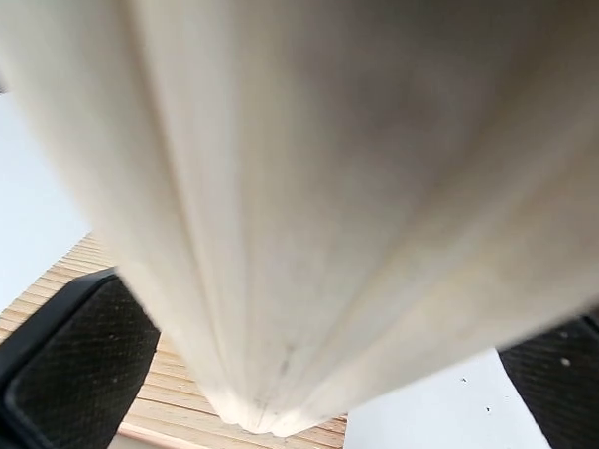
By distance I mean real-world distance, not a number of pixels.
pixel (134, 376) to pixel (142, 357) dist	0.2 in
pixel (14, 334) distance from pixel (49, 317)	0.2 in
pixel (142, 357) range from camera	3.1 in
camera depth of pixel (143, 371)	3.1 in
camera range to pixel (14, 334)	2.2 in
